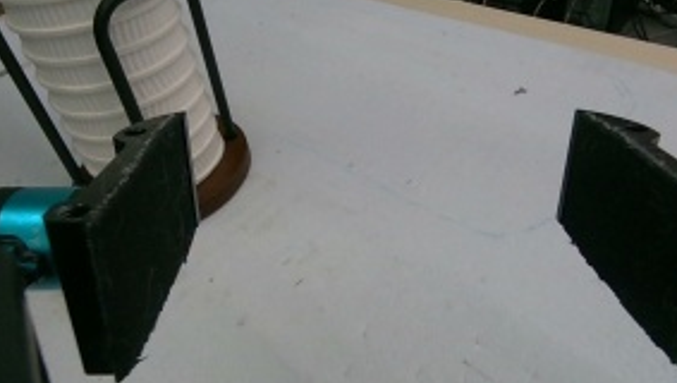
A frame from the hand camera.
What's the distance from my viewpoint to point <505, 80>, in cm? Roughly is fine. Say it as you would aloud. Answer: thirty-six centimetres
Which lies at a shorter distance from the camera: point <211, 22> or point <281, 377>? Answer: point <281, 377>
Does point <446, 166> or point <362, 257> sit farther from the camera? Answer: point <446, 166>
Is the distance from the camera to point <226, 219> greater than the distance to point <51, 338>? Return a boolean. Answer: true
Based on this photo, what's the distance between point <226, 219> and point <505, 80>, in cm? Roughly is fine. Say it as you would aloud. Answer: twenty-one centimetres
